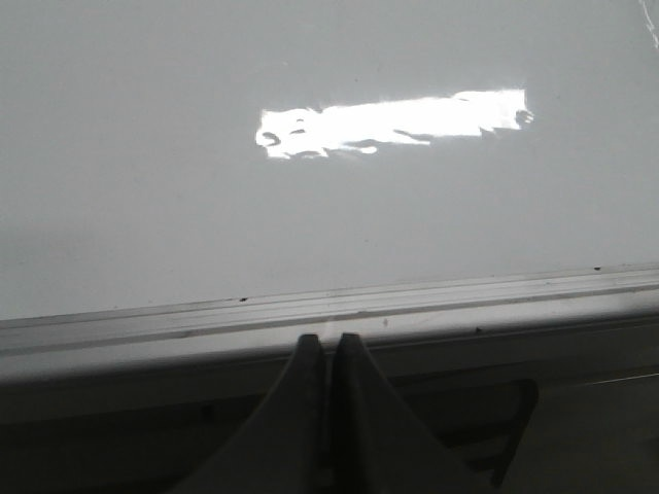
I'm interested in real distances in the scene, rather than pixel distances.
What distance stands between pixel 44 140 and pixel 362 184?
0.116 meters

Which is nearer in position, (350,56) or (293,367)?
(293,367)

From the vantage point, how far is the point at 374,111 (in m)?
0.206

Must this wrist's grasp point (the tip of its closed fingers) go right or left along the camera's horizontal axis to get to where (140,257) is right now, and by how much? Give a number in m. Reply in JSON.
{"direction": "left", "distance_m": 0.064}

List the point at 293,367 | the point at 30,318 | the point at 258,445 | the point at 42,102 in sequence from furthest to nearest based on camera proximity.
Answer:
the point at 42,102, the point at 30,318, the point at 293,367, the point at 258,445

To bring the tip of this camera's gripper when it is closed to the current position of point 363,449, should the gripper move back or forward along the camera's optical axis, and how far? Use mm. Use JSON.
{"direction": "back", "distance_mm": 46}

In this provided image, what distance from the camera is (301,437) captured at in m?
0.073

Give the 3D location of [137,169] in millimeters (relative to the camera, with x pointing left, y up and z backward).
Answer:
(69, 21, -184)

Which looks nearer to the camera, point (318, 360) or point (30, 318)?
point (318, 360)

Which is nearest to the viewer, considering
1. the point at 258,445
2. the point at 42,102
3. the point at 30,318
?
the point at 258,445

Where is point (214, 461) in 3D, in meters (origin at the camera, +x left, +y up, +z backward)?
(0.015, -0.031, -0.067)

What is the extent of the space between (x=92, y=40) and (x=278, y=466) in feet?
0.603

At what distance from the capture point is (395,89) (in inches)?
8.15

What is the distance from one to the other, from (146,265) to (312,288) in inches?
2.25

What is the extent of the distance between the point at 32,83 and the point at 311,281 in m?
0.126

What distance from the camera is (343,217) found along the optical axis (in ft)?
0.611

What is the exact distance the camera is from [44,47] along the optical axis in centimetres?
19.2

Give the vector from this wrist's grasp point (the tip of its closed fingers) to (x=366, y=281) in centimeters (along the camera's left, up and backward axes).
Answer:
(-1.3, 1.3, -6.6)

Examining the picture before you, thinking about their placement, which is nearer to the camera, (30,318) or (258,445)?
(258,445)

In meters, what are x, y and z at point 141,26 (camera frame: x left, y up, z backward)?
(0.073, 0.078, -0.199)

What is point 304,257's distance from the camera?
7.02 inches

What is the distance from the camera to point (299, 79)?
19.9 cm

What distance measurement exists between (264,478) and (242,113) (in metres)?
0.151

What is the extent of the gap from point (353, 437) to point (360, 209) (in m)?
0.122

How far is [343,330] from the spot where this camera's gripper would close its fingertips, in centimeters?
4.8

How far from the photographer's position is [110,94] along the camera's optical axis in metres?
0.191

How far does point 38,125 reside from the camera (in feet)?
0.603
